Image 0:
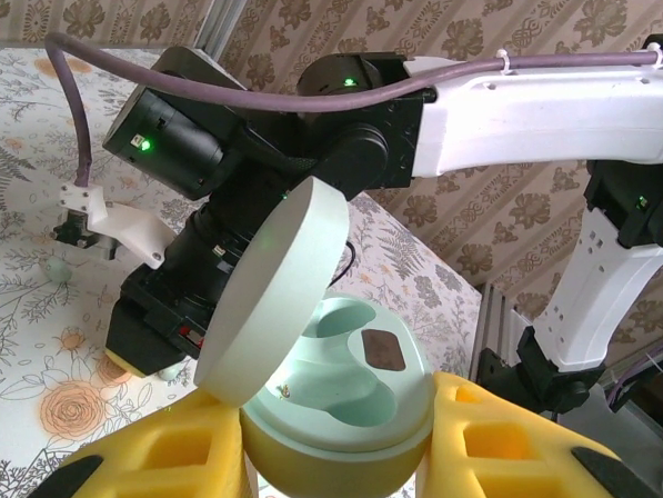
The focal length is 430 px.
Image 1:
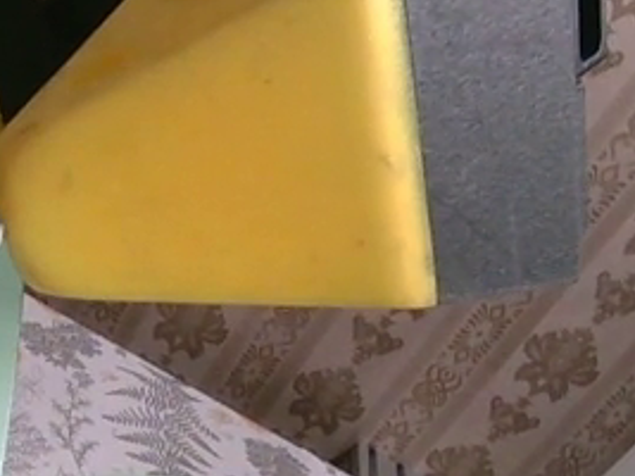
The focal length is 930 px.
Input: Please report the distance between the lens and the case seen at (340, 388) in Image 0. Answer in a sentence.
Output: The camera is separated from the case seen at (340, 388) in Image 0 by 8.2 cm.
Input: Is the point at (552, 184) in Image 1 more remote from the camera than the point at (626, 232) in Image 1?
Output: no
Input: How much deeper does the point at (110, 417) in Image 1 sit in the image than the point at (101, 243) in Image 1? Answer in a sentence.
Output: From the camera, the point at (110, 417) in Image 1 is more distant than the point at (101, 243) in Image 1 by 57.3 cm.
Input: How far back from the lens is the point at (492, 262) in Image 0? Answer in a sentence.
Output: The point at (492, 262) in Image 0 has a depth from the camera of 82.6 cm.
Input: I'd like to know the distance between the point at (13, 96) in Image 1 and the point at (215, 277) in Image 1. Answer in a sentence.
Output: Measured in 3D, the distance from the point at (13, 96) in Image 1 to the point at (215, 277) in Image 1 is 10.3 cm.
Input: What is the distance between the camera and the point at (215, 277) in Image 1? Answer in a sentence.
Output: The photo places the point at (215, 277) in Image 1 at a depth of 8.4 cm.
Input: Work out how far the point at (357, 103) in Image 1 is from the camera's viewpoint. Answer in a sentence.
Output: The camera sees the point at (357, 103) in Image 1 at a depth of 8.1 cm.
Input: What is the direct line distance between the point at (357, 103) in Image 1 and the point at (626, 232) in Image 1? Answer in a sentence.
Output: Taking depth into account, the point at (357, 103) in Image 1 and the point at (626, 232) in Image 1 are 73.5 cm apart.
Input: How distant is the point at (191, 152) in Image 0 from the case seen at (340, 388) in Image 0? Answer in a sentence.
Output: As the crow flies, the case seen at (340, 388) in Image 0 to the point at (191, 152) in Image 0 is 18.9 cm.
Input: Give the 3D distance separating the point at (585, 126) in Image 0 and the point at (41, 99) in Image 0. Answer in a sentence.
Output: Between the point at (585, 126) in Image 0 and the point at (41, 99) in Image 0, the distance is 53.8 cm.
